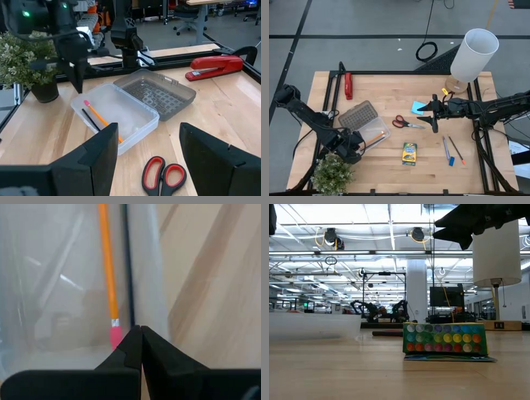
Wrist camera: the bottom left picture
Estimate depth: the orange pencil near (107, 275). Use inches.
6.5 inches
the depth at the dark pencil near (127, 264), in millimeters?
171 millimeters
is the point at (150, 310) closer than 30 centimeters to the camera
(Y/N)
Y
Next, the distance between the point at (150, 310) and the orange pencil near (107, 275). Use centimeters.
5.4 centimeters
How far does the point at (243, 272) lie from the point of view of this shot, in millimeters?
192 millimeters
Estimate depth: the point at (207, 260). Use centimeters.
18.6 centimeters
